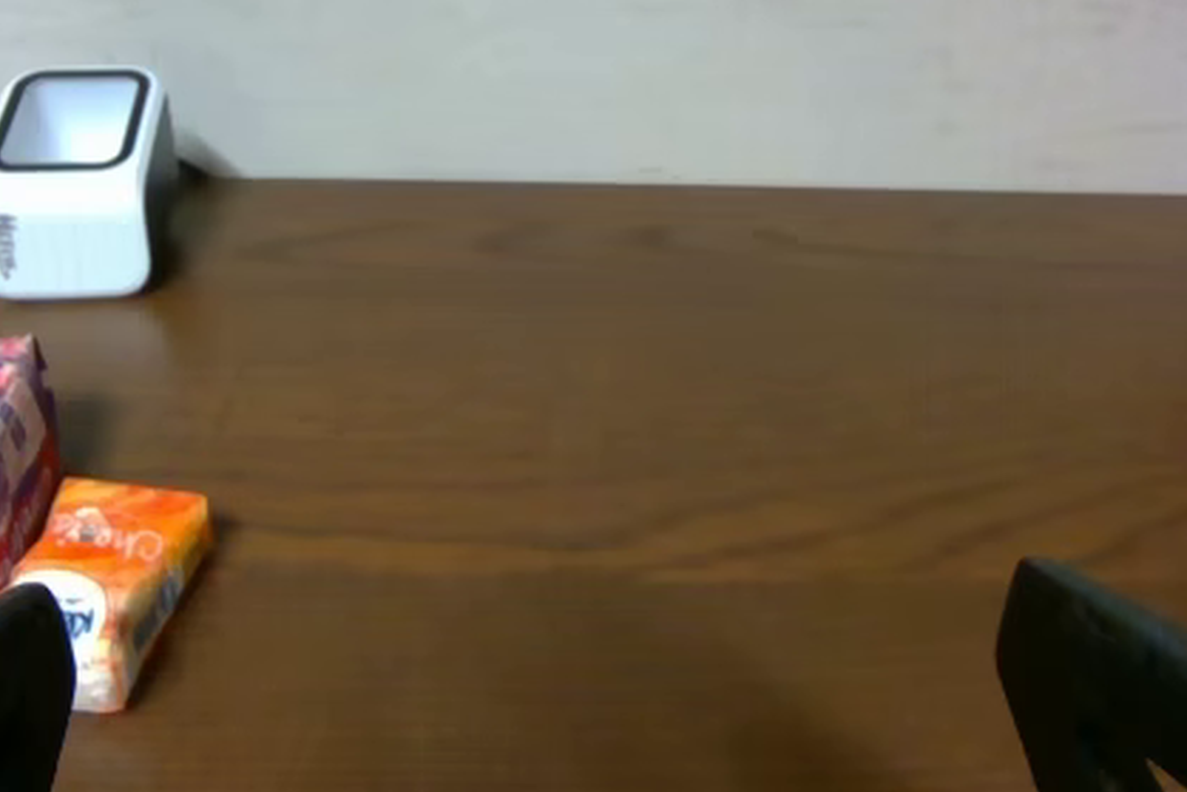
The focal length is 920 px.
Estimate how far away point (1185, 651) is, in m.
0.072
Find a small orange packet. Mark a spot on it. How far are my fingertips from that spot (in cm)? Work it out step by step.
Where the fingertips would meet: pixel (515, 661), depth ≈ 9.5 cm
Small orange packet: pixel (123, 543), depth ≈ 28.0 cm
Forward = object depth − fingertip depth = 28.0 − 9.5 = 18.5 cm
Right of the fingertips ≈ -12.0 cm
Down from the fingertips ≈ 3.2 cm
Total distance = √(forward² + right² + down²) = √(18.5² + (-12.0)² + 3.2²) = 22.3 cm
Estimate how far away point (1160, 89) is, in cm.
57.2
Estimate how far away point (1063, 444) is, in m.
0.376
